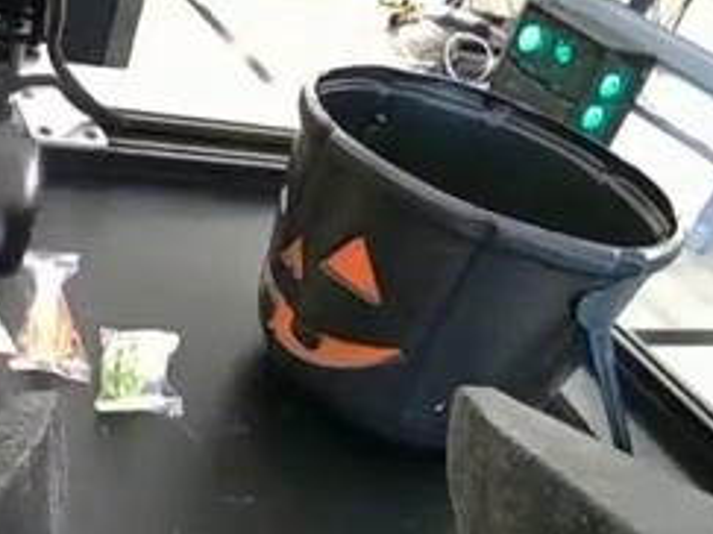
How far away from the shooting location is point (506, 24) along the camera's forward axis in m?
4.616

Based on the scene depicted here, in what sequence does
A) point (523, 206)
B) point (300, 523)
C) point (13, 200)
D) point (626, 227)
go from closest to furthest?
point (13, 200)
point (300, 523)
point (626, 227)
point (523, 206)

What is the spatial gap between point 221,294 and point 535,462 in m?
0.450

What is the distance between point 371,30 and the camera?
4491 mm

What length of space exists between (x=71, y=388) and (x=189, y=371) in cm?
6.6

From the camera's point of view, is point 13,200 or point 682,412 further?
point 682,412

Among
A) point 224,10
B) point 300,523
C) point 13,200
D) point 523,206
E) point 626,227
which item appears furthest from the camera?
point 224,10

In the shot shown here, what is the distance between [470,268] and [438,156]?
16.2cm

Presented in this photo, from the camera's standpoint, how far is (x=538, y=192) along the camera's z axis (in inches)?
21.17

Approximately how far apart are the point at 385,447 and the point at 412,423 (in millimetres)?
35

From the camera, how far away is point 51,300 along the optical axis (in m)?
0.444

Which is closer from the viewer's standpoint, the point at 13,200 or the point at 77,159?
the point at 13,200

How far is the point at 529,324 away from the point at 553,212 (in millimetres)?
133

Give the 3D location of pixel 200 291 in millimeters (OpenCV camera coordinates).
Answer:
(-87, 14, 526)

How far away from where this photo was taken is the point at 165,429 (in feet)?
1.367

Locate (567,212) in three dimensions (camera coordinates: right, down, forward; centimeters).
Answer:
(10.6, -2.8, 52.6)

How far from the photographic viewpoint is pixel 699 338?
2.993 metres

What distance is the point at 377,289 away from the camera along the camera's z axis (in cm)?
41.1

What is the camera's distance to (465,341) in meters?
0.415

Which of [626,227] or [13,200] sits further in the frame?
[626,227]

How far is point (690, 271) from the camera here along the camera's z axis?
3444 millimetres

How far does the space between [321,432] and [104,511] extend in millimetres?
127

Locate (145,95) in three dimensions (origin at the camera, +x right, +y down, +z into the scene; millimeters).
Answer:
(-159, -129, 702)
